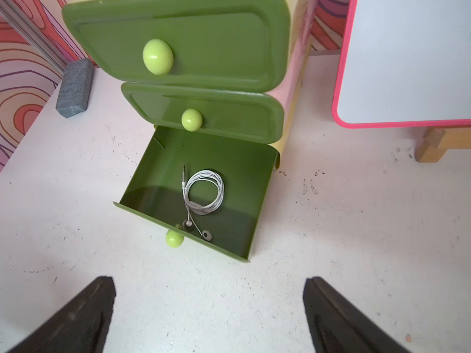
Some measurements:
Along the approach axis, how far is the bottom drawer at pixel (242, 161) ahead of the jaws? approx. 0.226 m
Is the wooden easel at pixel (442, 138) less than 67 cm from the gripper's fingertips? yes
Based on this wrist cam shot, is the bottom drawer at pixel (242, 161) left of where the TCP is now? no
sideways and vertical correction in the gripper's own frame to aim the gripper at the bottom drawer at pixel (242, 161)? 0.046 m right; 0.031 m down
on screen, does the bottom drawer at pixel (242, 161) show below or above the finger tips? above
